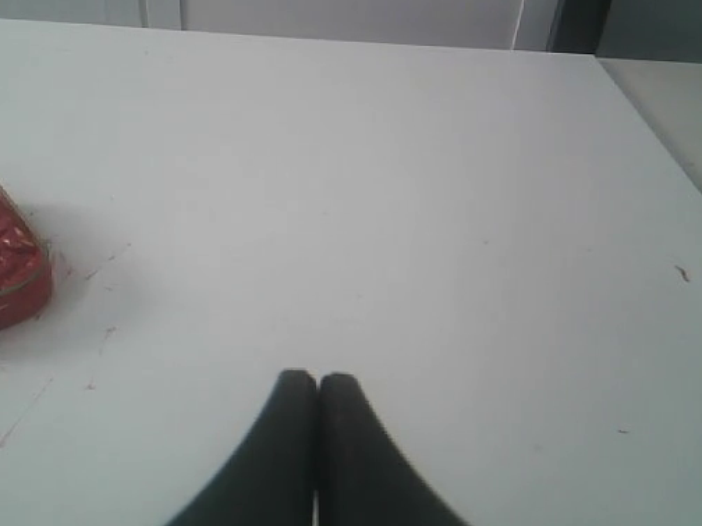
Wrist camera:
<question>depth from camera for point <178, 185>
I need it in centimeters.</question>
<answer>45.8 centimeters</answer>
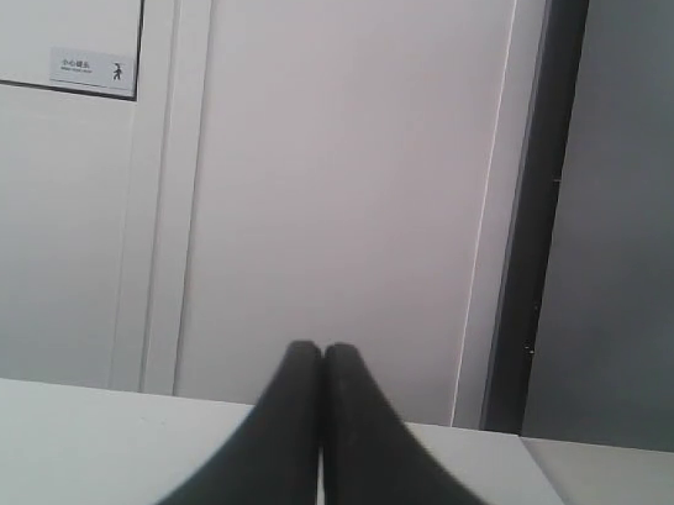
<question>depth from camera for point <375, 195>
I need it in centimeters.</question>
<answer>82.7 centimeters</answer>
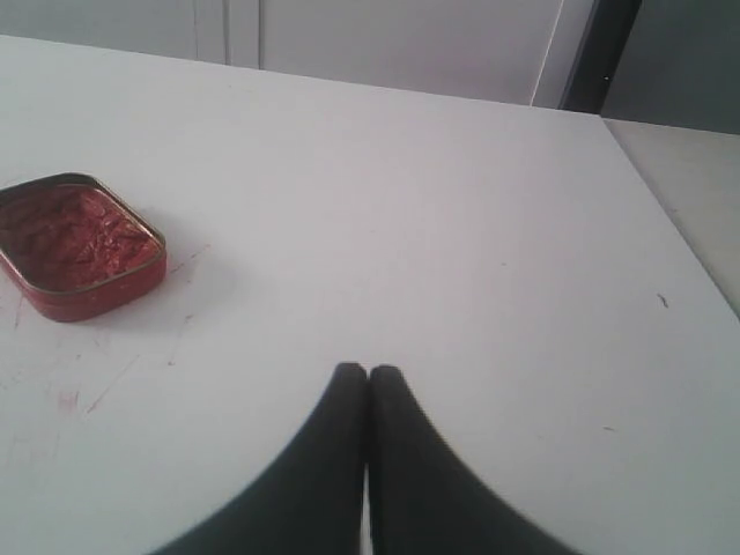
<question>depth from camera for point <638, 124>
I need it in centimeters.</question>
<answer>67.7 centimeters</answer>
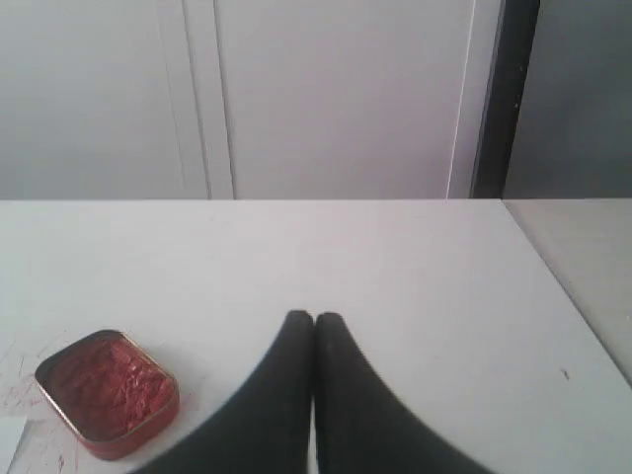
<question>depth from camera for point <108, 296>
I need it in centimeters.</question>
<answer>56.8 centimeters</answer>
